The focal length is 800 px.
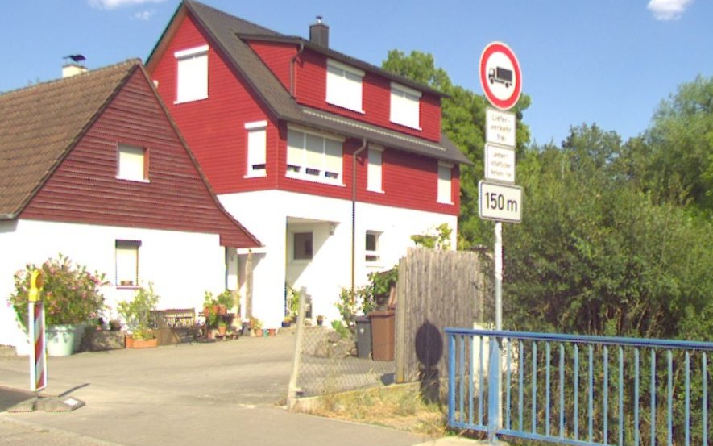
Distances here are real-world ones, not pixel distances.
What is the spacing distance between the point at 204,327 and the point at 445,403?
1167 cm

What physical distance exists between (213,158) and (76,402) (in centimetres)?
1596

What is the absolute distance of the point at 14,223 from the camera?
18032mm

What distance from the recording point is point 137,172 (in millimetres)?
21008

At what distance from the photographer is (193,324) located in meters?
21.8

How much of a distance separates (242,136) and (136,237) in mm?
5876

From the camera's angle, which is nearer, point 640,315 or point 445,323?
point 640,315

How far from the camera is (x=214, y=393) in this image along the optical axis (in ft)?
39.0

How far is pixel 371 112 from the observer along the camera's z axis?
2875cm

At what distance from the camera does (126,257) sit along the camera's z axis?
2047cm

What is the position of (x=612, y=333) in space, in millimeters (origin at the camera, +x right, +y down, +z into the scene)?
(2334, 975, 7183)

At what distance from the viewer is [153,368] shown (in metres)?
16.7

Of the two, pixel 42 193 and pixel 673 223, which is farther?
pixel 42 193

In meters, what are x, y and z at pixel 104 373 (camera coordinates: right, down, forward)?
(-4.87, 2.85, 15.66)

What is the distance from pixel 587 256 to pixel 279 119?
17.7m

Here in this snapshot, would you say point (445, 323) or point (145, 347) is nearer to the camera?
point (445, 323)

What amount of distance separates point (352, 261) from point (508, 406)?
16.1 metres

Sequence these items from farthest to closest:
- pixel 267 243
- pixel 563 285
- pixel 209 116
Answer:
1. pixel 209 116
2. pixel 267 243
3. pixel 563 285

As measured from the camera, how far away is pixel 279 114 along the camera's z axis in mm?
24468

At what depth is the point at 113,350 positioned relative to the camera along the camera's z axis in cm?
1923

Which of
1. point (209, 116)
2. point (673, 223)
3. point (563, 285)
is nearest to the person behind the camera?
point (673, 223)

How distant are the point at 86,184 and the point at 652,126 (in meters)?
40.6

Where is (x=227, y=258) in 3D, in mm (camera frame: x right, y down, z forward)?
(-3847, 1055, 24229)
